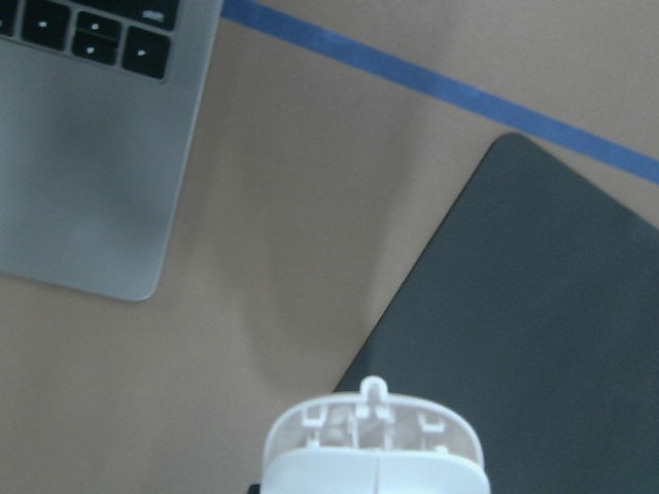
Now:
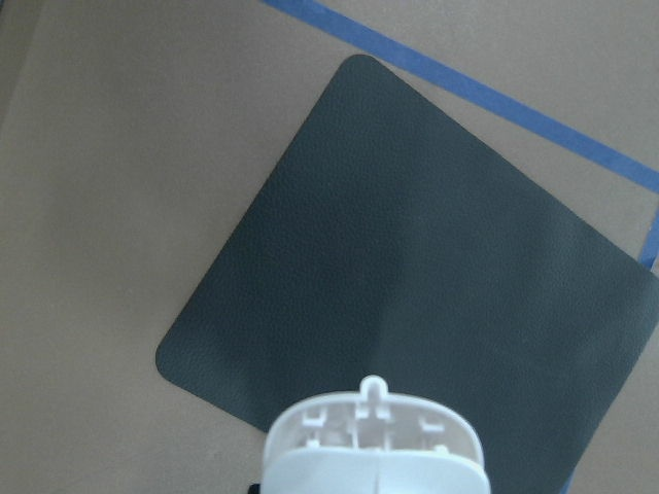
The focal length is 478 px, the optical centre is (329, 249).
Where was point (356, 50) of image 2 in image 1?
[507, 129]
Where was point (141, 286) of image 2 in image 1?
[315, 347]
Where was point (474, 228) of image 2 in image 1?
[611, 285]
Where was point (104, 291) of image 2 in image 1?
[285, 352]
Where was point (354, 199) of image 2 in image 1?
[500, 265]
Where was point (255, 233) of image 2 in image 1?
[411, 299]
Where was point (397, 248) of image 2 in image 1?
[538, 306]
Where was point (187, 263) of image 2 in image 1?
[353, 327]
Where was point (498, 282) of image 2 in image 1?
[631, 332]
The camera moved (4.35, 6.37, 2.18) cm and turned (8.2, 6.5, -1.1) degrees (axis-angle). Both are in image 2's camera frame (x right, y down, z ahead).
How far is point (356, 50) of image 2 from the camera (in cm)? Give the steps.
Same point in image 1: (507, 129)
Lens distortion: small
Without the rotation = (507, 129) rotated by (-8.2, -6.5, 1.1) degrees = (445, 205)
Parallax in y = 205 - 50 = 155 px
Pixels from centre = 205 - 249 = -44 px
Depth = (focal length * move down - pixels from centre * move ahead) / parallax = (478 * 6.37 - (-44) * 2.18) / 155 = (3044.86 - (-95.92)) / 155 = 3140.78 / 155 = 20.3 cm
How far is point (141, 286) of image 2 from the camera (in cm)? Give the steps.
Same point in image 1: (315, 347)
Lens distortion: small
Without the rotation = (315, 347) rotated by (-8.2, -6.5, 1.1) degrees = (256, 422)
Parallax in y = 422 - 286 = 136 px
Pixels from centre = 422 - 249 = 173 px
Depth = (focal length * move down - pixels from centre * move ahead) / parallax = (478 * 6.37 - 173 * 2.18) / 136 = (3044.86 - 377.14) / 136 = 2667.72 / 136 = 19.6 cm
